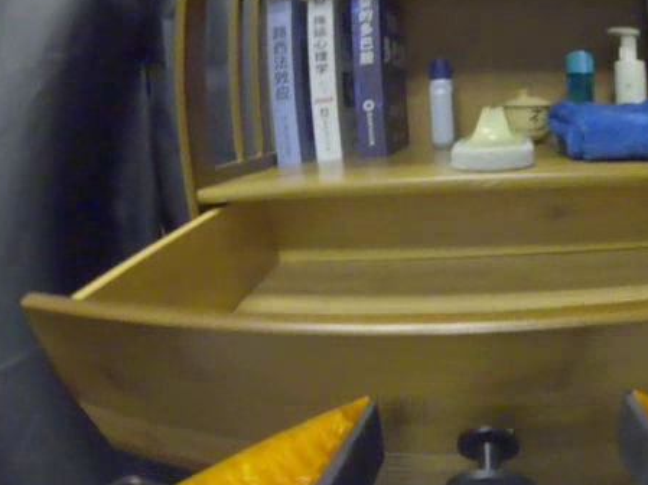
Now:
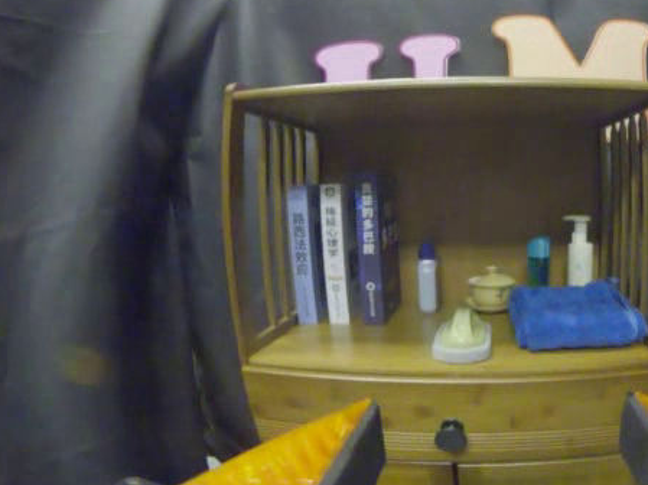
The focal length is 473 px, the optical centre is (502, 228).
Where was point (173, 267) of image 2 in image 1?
[142, 142]
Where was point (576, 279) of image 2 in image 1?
[628, 98]
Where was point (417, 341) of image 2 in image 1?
[431, 162]
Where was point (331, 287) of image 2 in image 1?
[318, 113]
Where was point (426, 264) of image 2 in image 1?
[440, 85]
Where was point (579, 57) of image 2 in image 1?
out of view
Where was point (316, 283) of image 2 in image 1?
[301, 111]
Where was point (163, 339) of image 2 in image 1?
[129, 229]
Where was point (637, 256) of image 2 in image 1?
out of view
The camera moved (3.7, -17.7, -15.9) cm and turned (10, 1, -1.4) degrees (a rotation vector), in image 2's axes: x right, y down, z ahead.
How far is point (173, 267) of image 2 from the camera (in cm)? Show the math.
Same point in image 1: (142, 142)
Lens distortion: too large to triangulate
Depth by eye ≈ 84.3 cm
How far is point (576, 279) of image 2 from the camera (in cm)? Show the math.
Same point in image 1: (628, 98)
Lens distortion: too large to triangulate
Depth by eye ≈ 80.1 cm
